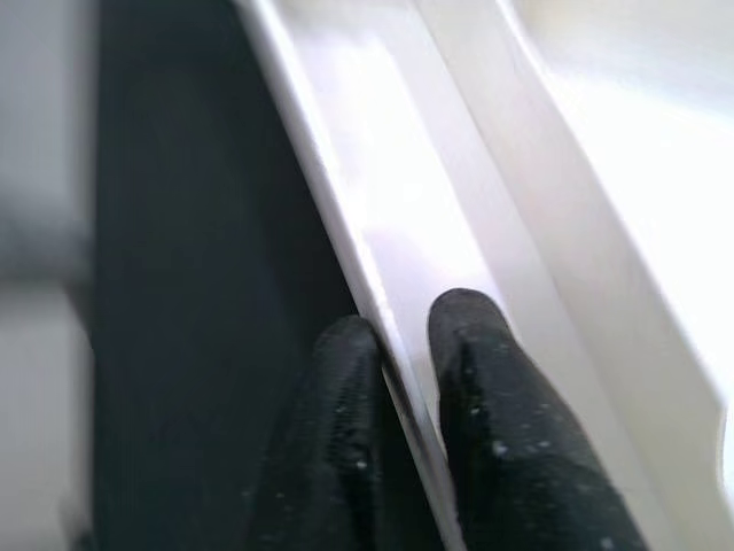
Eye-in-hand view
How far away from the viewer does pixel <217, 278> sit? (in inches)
~6.2 in

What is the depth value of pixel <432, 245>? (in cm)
~16.1 cm

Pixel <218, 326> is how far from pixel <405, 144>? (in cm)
~9.0 cm

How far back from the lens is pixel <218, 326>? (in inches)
~5.7 in

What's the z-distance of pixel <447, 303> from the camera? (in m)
~0.088 m

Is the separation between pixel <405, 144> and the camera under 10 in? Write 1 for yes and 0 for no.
1

